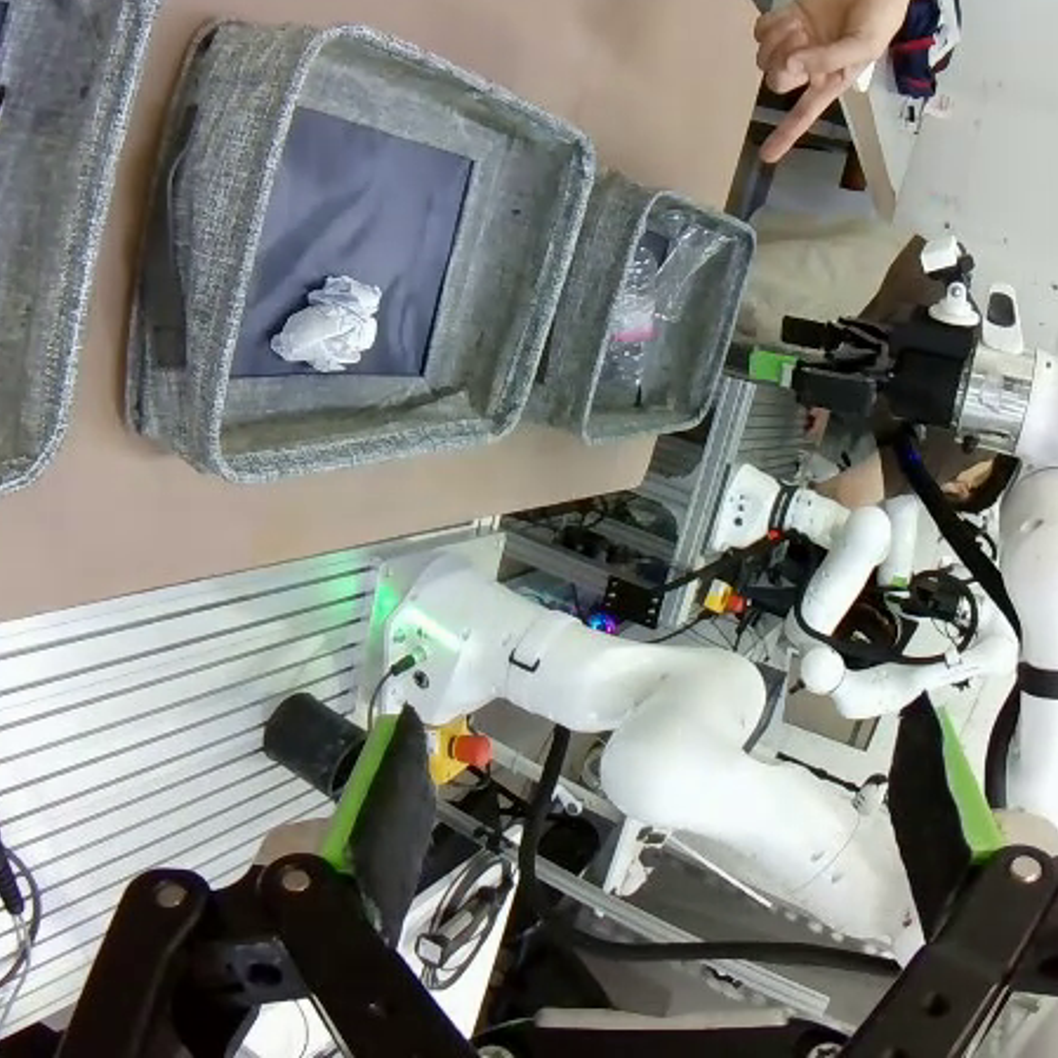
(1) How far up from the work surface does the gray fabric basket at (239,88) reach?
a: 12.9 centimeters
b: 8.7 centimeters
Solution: b: 8.7 centimeters
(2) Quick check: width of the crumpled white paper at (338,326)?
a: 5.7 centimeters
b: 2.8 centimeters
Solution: a: 5.7 centimeters
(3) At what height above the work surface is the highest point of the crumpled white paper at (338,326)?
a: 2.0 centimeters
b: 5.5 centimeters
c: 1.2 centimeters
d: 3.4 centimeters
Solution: d: 3.4 centimeters
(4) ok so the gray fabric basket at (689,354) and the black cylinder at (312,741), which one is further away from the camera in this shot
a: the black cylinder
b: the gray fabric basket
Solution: b: the gray fabric basket
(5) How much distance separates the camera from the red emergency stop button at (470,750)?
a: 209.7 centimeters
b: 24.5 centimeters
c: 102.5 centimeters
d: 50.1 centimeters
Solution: c: 102.5 centimeters
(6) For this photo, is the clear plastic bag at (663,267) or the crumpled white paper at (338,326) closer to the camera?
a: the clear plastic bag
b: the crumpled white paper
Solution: b: the crumpled white paper
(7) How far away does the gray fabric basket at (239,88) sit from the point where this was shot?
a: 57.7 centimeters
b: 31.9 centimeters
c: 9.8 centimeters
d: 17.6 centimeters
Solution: b: 31.9 centimeters
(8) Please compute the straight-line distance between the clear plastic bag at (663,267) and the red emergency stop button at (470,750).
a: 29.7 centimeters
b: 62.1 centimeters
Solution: b: 62.1 centimeters
